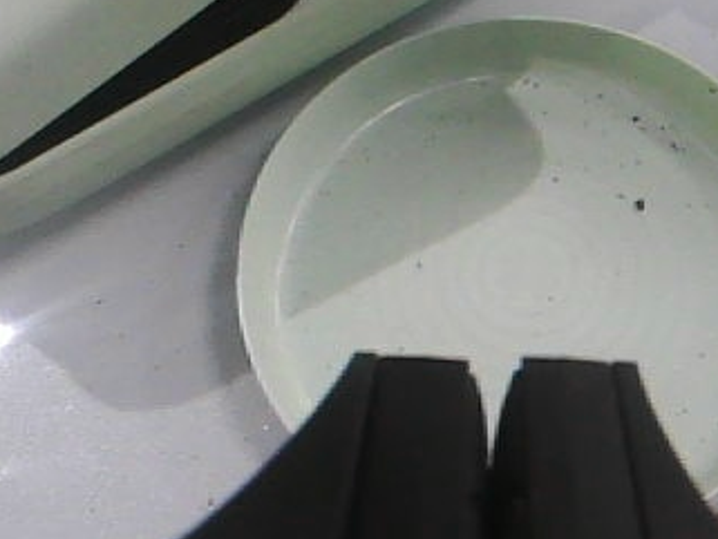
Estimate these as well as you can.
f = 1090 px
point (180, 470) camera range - 34.9 cm
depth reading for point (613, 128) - 38.0 cm
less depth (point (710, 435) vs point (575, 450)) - point (575, 450)
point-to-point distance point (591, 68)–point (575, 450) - 31.1 cm
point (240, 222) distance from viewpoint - 38.5 cm
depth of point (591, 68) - 38.6 cm
